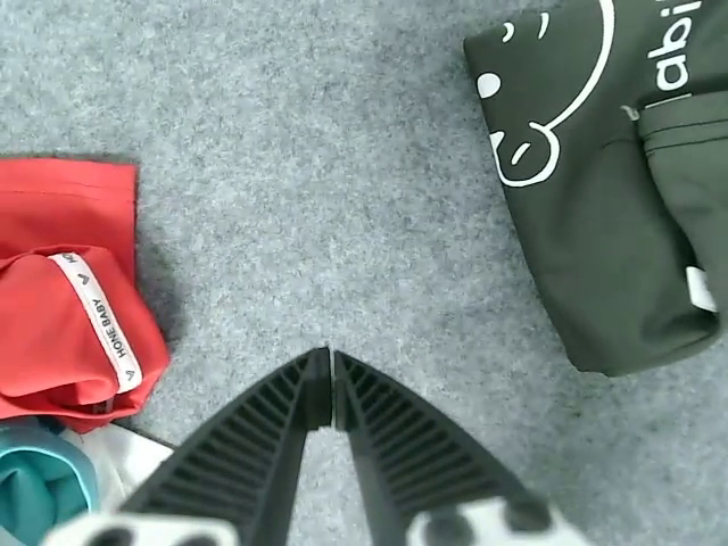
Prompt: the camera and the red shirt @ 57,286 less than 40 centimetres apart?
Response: Yes

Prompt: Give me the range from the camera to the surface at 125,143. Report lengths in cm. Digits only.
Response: 25.1

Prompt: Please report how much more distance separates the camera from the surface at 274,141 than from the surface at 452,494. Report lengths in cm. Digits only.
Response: 16.5

